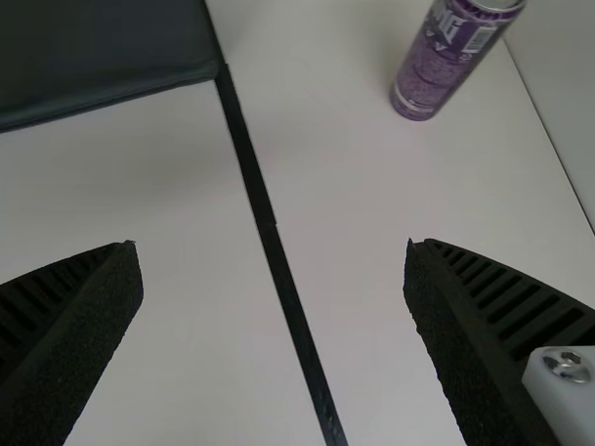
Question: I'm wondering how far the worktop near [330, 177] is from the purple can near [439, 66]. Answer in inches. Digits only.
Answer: 5.3

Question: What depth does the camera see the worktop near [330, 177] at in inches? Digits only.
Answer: 14.9

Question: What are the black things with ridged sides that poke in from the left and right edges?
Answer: Gripper fingers

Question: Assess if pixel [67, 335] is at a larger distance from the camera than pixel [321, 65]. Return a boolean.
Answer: false

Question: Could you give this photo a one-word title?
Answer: Tabletop

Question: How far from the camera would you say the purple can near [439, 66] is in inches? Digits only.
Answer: 12.5

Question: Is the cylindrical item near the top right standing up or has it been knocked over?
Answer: It is standing upright.

